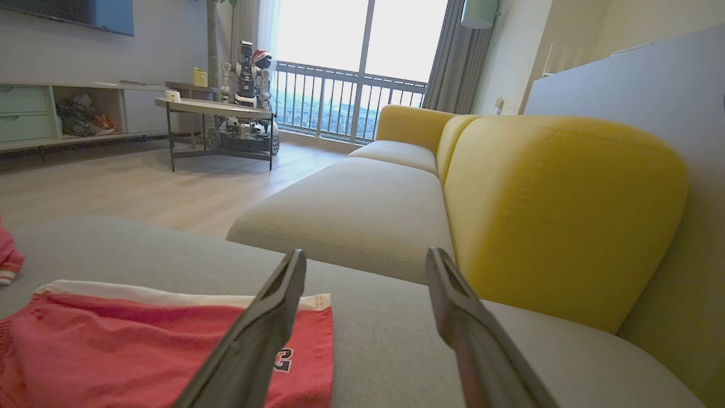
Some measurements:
> How far away from the viewer does the shorts at (121, 353) sit, in centimetres? Return JSON.
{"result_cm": 24.1}
> is the point at (148, 48) more distant from the lens than the coffee table at (214, 109)
Return JSON.
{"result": true}
> Compute the depth of the point at (198, 166) in camera coordinates. Answer in centimetres. Return JSON.
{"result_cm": 236.2}
> Compute the depth of the point at (327, 98) in camera coordinates. Answer in centimetres. Return JSON.
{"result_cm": 412.0}
> Need the closer of the point at (406, 379) and the point at (421, 200) to the camera. Return JSON.
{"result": "point at (406, 379)"}
> Which one is farther, camera-wise: the point at (426, 232) or the point at (115, 353)? Return JSON.
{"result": "point at (426, 232)"}
